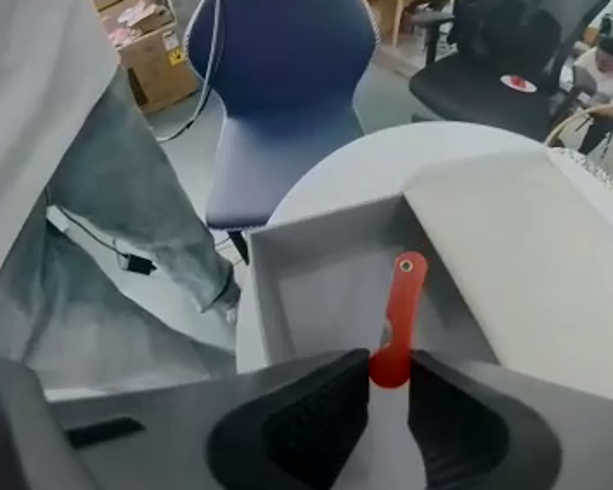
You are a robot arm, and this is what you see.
Quick one: the knife @ (x=397, y=309) or the box tray @ (x=296, y=291), which is farther out from the camera?
box tray
Please tell me the depth of the spot at pixel (x=310, y=21) as seen from the camera. Give it in centimeters. Number only.
48.1
Please compare the spot at pixel (x=458, y=108) and the lid @ (x=535, y=239) and say which is nearer to the camera.
lid @ (x=535, y=239)
From the camera's point of view, which is nearer: the spot at pixel (x=210, y=40) or the spot at pixel (x=546, y=270)?
spot at pixel (x=546, y=270)
Out of the spot at pixel (x=187, y=303) and the spot at pixel (x=160, y=130), which one is the farther away?
spot at pixel (x=160, y=130)
Give me the range from the camera to the spot at pixel (x=286, y=75). Give it in centimeters. Number only.
59.3
Find the real distance, not the image one, between the spot at pixel (x=210, y=40) and the box tray @ (x=296, y=291). Give it in centimeters. Number only.
62.5
